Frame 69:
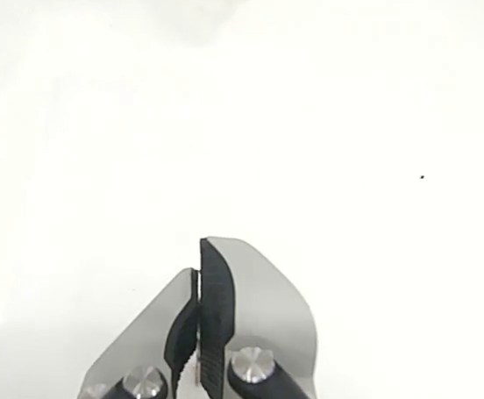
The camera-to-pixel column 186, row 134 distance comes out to 18.8 cm.
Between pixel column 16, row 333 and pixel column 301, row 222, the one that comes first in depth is pixel column 16, row 333.
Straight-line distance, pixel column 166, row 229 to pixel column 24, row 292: 6.1 cm.
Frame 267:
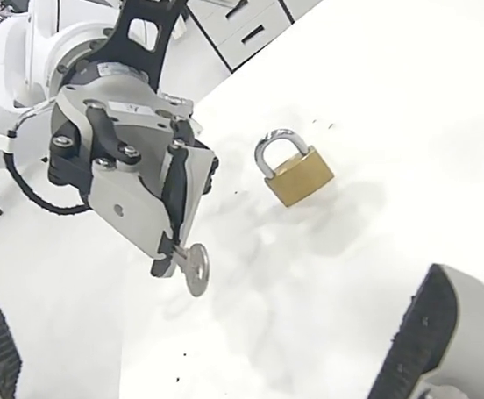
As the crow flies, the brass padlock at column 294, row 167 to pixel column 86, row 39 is 17.3 cm.
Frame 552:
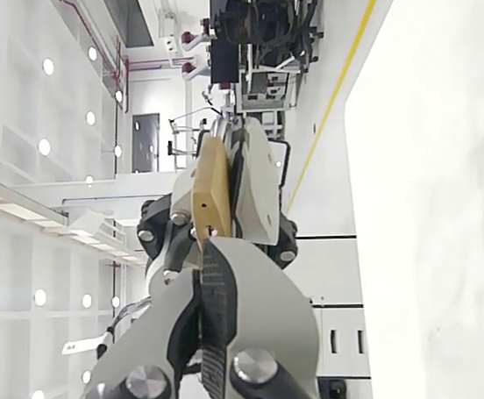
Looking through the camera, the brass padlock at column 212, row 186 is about 17.6 cm away.
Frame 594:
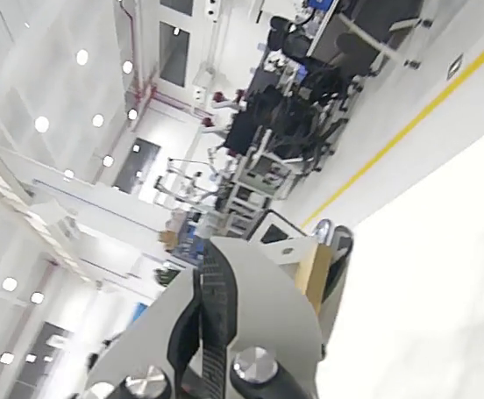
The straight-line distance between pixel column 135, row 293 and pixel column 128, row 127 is 260.9 cm.
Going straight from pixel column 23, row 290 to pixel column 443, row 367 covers 659.0 cm.
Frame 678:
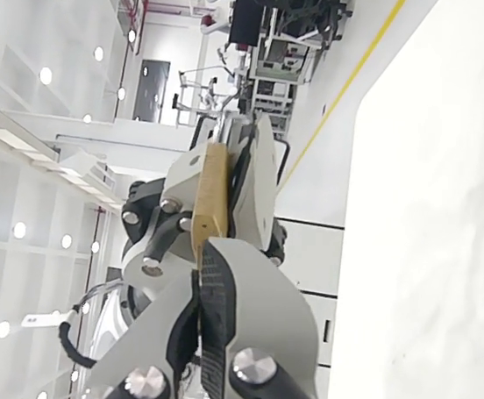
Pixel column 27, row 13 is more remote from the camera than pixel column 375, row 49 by 139.7 cm.
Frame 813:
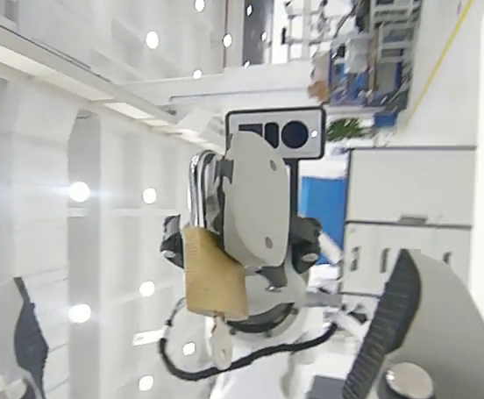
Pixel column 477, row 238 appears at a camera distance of 58.8 cm.
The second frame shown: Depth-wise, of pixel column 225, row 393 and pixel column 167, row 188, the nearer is pixel column 167, row 188.
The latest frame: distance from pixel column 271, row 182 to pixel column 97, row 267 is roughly 481.9 cm
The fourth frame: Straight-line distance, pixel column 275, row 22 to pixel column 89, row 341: 482.0 cm.
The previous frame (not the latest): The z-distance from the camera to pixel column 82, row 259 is 611.9 cm.
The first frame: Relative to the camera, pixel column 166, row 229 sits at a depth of 17.1 cm.
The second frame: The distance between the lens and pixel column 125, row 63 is 27.4 cm.
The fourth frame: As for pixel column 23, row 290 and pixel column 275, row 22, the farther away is pixel column 23, row 290.
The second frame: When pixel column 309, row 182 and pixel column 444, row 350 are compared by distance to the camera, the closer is pixel column 444, row 350.
